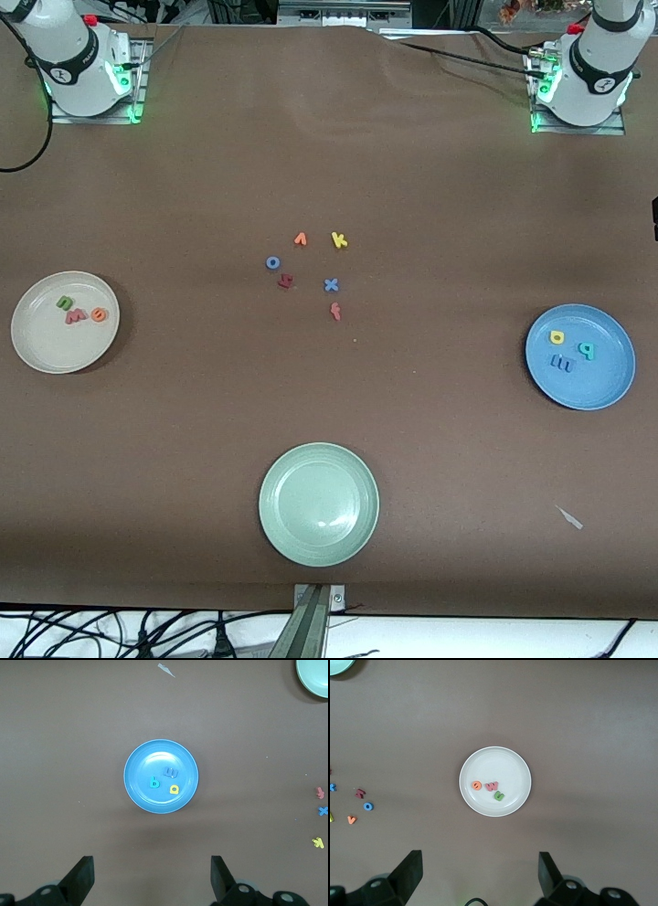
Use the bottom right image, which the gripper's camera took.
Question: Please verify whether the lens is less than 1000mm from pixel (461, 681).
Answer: Yep.

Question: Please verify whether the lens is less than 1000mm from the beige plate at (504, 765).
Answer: Yep.

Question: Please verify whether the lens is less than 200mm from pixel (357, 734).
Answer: Nope.

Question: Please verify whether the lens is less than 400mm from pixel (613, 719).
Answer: Nope.

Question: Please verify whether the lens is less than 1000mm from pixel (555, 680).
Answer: Yep.

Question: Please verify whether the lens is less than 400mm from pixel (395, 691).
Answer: Nope.

